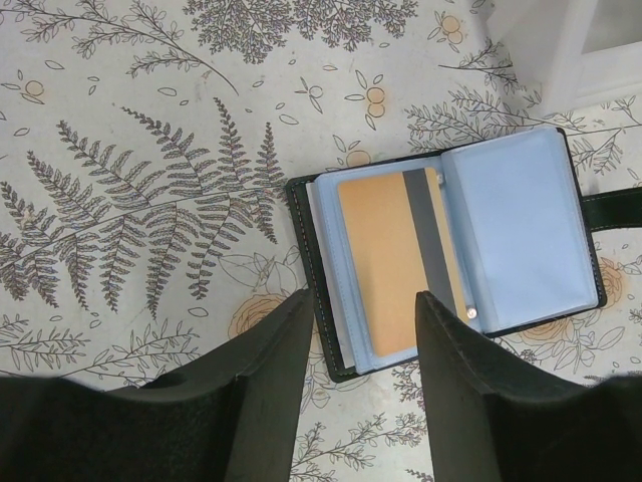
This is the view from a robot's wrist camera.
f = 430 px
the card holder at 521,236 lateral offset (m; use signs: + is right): 0.079
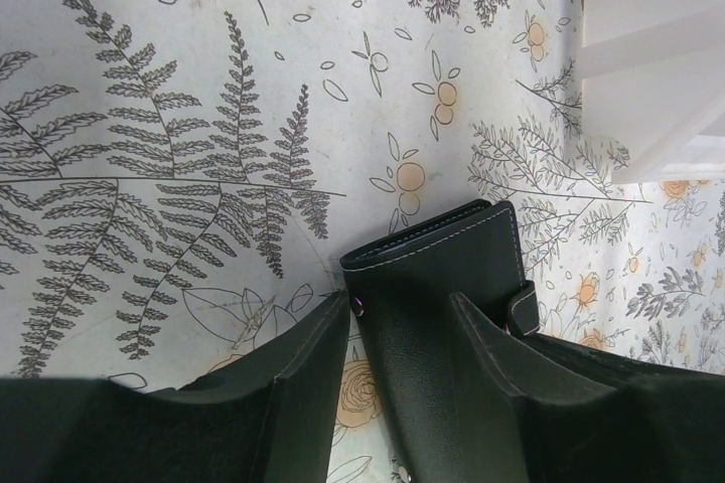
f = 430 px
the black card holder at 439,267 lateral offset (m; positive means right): 0.014
